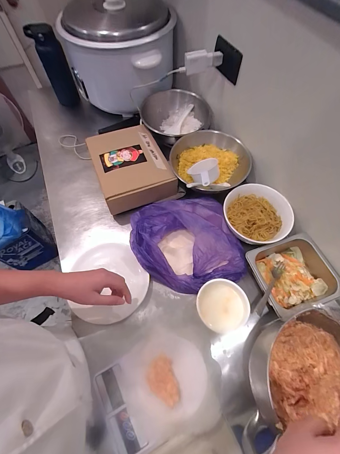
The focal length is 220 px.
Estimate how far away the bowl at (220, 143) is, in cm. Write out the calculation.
Opposite edges: (169, 161), (252, 161)
Real size ≈ 24.9 cm
Size in pixels = 252 − 169 = 83 px
Depth = focal length × real size ÷ size in pixels = 220 × 24.9 ÷ 83 = 66.0 cm
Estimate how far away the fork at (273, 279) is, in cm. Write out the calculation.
Opposite edges: (281, 262), (256, 313)
Real size ≈ 13.1 cm
Size in pixels = √((281 − 256)² + (313 − 262)²) = 57 px
Depth = focal length × real size ÷ size in pixels = 220 × 13.1 ÷ 57 = 50.6 cm
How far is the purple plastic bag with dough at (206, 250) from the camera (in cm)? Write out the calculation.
Opposite edges: (130, 246), (242, 246)
Real size ≈ 29.0 cm
Size in pixels = 242 − 130 = 112 px
Depth = focal length × real size ÷ size in pixels = 220 × 29.0 ÷ 112 = 57.0 cm
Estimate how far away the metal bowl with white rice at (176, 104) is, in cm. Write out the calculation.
Opposite edges: (139, 114), (212, 114)
Real size ≈ 24.9 cm
Size in pixels = 212 − 139 = 73 px
Depth = focal length × real size ÷ size in pixels = 220 × 24.9 ÷ 73 = 75.0 cm
